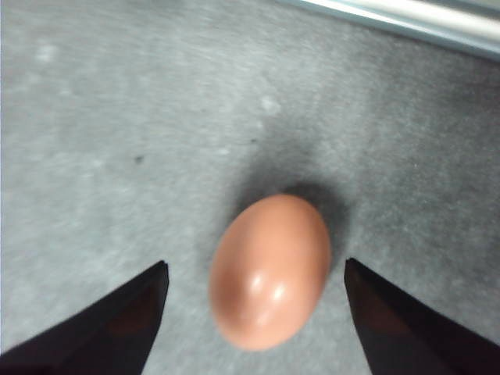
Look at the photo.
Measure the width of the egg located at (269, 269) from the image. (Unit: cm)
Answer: 4.2 cm
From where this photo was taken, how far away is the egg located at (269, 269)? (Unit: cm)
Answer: 12.0 cm
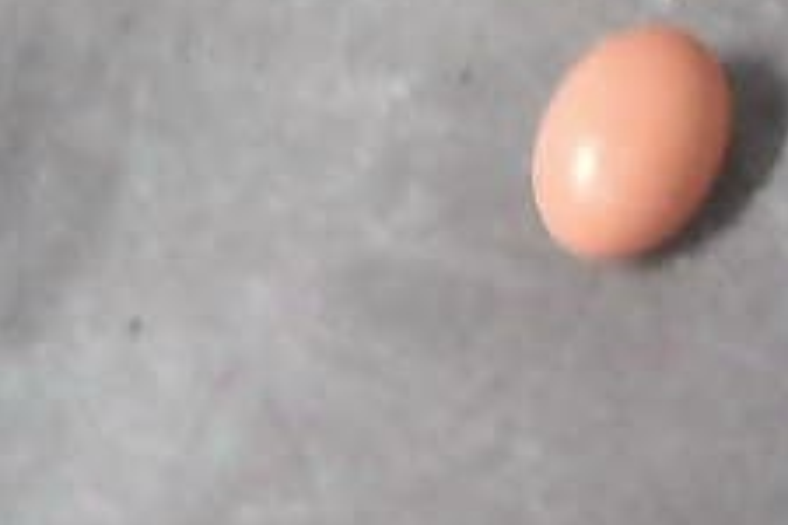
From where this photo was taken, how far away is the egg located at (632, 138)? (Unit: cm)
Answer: 36.1 cm
